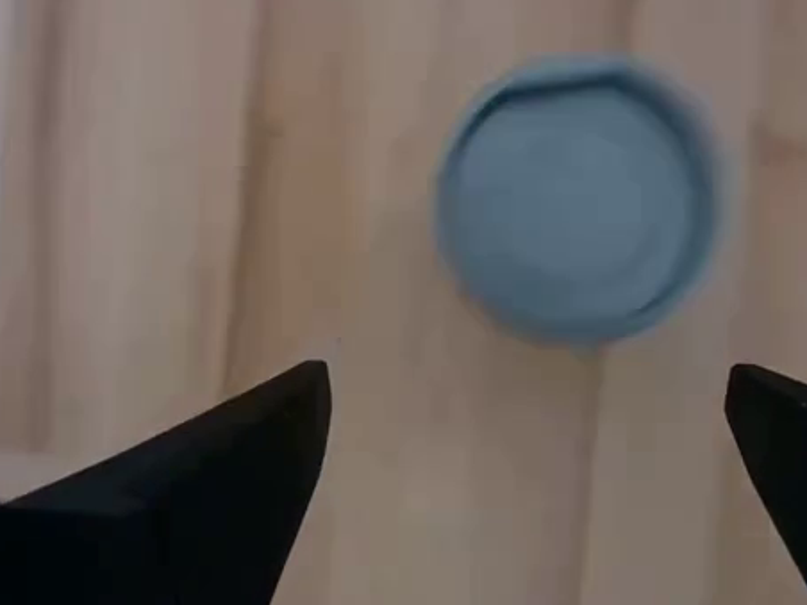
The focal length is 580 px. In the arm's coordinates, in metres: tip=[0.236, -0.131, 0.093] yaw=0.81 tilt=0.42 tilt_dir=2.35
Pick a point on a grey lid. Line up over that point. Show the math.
Grey lid: pixel (577, 200)
Spot straight below the gripper: (512, 363)
Gap right in the picture ~ 0.011 m
Gap up in the picture ~ 0.042 m
Picture right, in the arm's axes = (cos(yaw), sin(yaw)) = (cos(0.81), sin(0.81)) = (0.689, 0.724)
Picture up, in the arm's axes = (-sin(yaw), cos(yaw)) = (-0.724, 0.689)
Move = gap right * picture right + gap up * picture up = 0.011 * (0.689, 0.724) + 0.042 * (-0.724, 0.689) = (-0.023, 0.037) m
Target = tip + move = (0.236, -0.131) + (-0.023, 0.037) = (0.213, -0.094) m
Length of the move = sqrt((-0.023)**2 + 0.037**2) = 0.044 m
Lined up before moving (within 0.02 m)? 0.044 >= 0.02, so no
